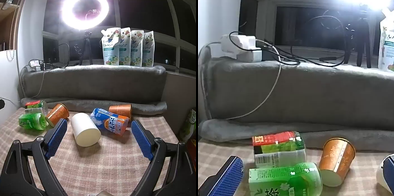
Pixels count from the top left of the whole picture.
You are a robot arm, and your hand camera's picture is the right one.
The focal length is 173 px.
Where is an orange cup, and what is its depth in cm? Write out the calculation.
Location: (337, 160)
Edge pixels: (320, 158), (350, 166)
Span in the image = √((350 − 320)² + (166 − 158)²) = 31 px
Actual span ≈ 6.0 cm
Depth = focal length × actual span / span in the image = 173 × 6.0 / 31 = 33.5 cm
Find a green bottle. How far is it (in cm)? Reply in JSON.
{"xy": [286, 183], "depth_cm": 24.9}
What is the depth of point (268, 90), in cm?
42.4
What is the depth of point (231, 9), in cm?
55.5
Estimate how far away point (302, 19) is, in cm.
107.2
